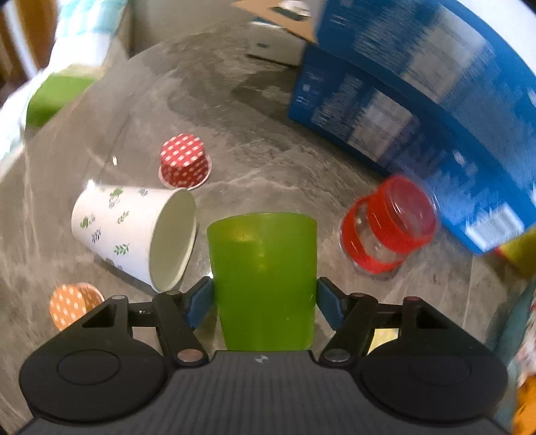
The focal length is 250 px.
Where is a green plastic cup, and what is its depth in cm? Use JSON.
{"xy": [265, 278], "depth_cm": 11.3}
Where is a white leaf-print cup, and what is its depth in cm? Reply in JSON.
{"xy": [134, 231], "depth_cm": 12.4}
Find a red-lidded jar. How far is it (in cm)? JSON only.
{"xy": [389, 228], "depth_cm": 15.4}
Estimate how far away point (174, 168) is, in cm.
18.5
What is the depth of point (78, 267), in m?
0.163
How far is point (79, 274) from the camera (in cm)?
16.1
